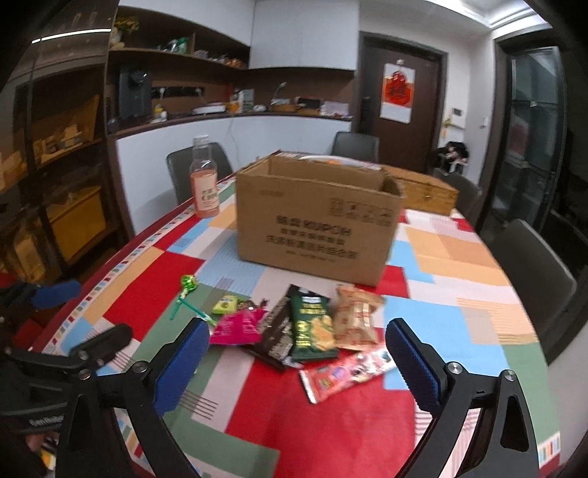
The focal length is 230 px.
How far is the orange-tan packet at pixel (x=357, y=318) located from the green lollipop at pixel (x=187, y=285)?
A) 119 mm
B) 235 mm
Answer: B
Quick one: depth of the red strip packet at pixel (x=346, y=375)?
A) 144 mm
B) 209 mm
C) 304 mm
D) 99 mm
Answer: B
What's the camera's distance to the dark green chip bag at pixel (x=312, y=327)?
A) 554 mm
B) 249 mm
C) 372 mm
Answer: B
How far is the green lollipop at pixel (x=187, y=285) from where the picture was taken?
A) 656 mm
B) 136 mm
C) 62 mm
D) 299 mm
Answer: D
Less than 200 mm from the camera: is that where the open cardboard box at pixel (x=316, y=224) is?
A) Yes
B) No
Answer: B
distance from camera to the wooden box at pixel (x=423, y=189)?
A) 382 mm
B) 597 mm
Answer: B
Please tell me the depth of the pink packet at pixel (x=237, y=325) as seen from the camera.
A) 220 mm
B) 137 mm
Answer: A
Are the camera and the spot at (x=157, y=227) separated by more than 290 mm?
A) No
B) Yes
Answer: B
